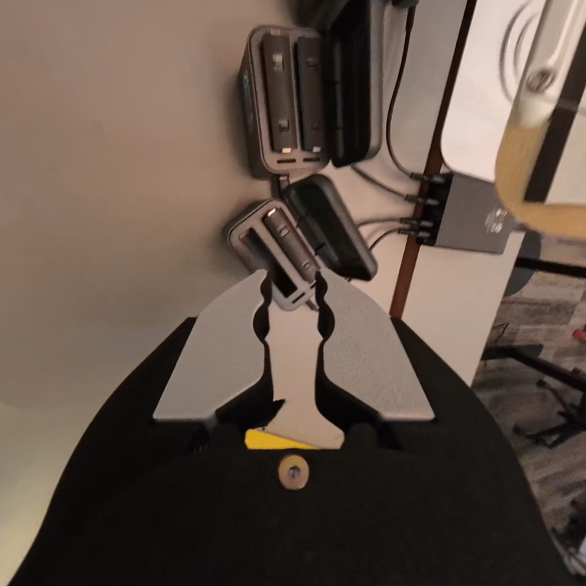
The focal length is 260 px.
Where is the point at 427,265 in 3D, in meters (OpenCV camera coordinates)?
(0.149, -0.030, 0.288)

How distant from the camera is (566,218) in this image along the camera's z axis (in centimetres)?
14.8

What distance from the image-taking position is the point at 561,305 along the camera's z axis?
163.6 centimetres

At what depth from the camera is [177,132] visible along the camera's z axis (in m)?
0.18

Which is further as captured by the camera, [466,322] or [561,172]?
[466,322]

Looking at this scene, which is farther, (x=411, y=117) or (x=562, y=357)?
(x=562, y=357)

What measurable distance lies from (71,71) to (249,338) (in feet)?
0.67

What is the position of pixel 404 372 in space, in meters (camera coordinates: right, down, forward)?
(0.032, 0.023, 0.074)

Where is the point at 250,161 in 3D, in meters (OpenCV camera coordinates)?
(-0.032, -0.097, 0.191)

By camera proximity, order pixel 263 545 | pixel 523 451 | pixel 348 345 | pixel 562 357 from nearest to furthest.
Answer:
pixel 263 545
pixel 348 345
pixel 562 357
pixel 523 451

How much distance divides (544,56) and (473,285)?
23.8 centimetres

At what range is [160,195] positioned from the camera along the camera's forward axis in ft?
0.62

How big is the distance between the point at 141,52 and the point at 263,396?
223mm

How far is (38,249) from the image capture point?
0.18 metres

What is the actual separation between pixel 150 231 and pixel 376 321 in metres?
0.18

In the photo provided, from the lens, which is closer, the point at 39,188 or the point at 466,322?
the point at 39,188

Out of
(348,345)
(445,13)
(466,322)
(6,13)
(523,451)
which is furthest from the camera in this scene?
(523,451)

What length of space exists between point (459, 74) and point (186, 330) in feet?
1.03

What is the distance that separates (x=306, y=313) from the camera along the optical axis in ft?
0.85

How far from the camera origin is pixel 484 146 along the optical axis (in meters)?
0.26

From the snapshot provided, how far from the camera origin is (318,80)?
15.0 cm

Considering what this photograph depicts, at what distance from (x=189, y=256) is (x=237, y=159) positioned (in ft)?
0.28

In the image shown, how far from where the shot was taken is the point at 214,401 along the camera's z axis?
6.6 cm
